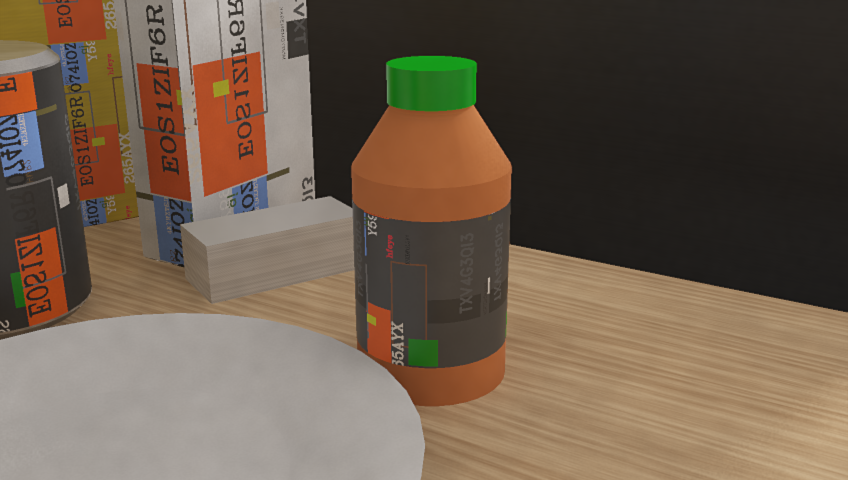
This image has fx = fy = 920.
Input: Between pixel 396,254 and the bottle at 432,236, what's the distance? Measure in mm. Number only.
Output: 14
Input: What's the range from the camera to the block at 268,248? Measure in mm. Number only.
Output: 410
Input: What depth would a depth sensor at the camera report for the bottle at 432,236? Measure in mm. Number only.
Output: 300
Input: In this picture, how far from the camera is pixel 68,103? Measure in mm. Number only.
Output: 473
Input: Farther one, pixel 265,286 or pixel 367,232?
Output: pixel 265,286
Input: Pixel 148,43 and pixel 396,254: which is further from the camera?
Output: pixel 148,43
